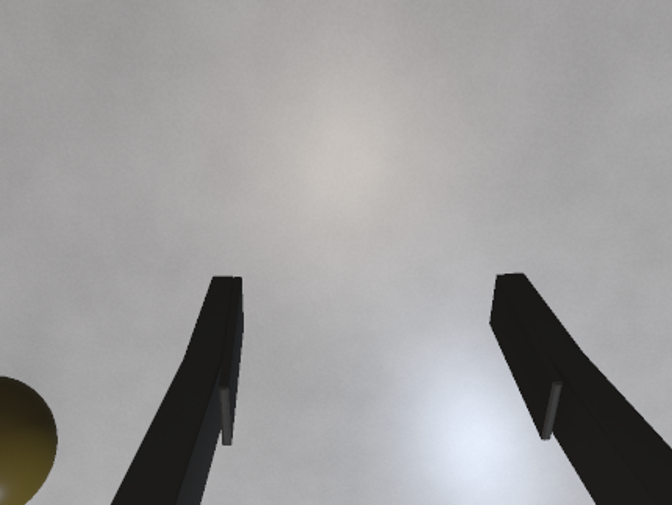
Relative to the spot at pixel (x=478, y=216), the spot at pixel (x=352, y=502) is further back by 52 mm.
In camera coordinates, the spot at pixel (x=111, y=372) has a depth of 220 mm.
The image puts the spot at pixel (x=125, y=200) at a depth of 191 mm.
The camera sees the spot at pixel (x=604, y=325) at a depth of 213 mm.
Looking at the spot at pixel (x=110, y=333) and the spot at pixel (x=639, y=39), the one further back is the spot at pixel (x=110, y=333).
